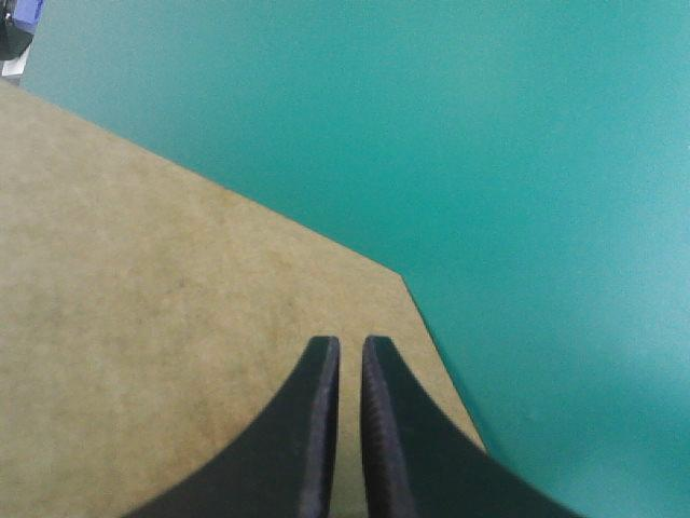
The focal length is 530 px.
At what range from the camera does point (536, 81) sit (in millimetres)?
210

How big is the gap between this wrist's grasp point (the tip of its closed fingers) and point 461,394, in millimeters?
100

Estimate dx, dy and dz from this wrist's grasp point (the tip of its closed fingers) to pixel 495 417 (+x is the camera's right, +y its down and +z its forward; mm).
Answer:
(54, 35, 74)

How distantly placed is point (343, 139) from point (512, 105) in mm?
90

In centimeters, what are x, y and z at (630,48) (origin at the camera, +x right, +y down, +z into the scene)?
(10.1, -6.5, 18.9)

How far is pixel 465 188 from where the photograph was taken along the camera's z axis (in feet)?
0.731

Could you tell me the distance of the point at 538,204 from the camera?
20.0 centimetres

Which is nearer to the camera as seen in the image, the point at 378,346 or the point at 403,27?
the point at 378,346

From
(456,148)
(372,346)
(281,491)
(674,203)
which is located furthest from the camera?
(456,148)

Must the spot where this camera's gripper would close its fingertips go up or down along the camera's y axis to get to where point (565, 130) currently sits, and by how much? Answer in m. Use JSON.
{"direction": "up", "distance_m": 0.071}

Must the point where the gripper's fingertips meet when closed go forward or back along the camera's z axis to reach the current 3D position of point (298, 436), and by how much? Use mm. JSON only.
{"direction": "back", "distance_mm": 44}

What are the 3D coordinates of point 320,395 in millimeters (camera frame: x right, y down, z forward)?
(-4, 28, 91)

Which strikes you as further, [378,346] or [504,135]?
[504,135]

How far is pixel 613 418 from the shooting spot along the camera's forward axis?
171mm

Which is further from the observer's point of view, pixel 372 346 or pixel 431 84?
pixel 431 84

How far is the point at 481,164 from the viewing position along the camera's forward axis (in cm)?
22.0

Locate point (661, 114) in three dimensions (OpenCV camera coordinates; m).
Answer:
(0.105, -0.039, 0.178)

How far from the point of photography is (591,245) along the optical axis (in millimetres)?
185

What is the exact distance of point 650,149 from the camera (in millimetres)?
178

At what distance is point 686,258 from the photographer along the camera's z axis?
0.543ft

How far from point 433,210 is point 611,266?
2.96 inches

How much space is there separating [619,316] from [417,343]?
0.068 meters

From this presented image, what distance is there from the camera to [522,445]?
188 mm

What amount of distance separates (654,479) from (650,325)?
4.6 cm

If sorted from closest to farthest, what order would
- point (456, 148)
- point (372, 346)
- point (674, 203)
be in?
1. point (372, 346)
2. point (674, 203)
3. point (456, 148)

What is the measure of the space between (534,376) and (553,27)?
0.133 meters

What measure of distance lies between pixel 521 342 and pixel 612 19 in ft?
0.399
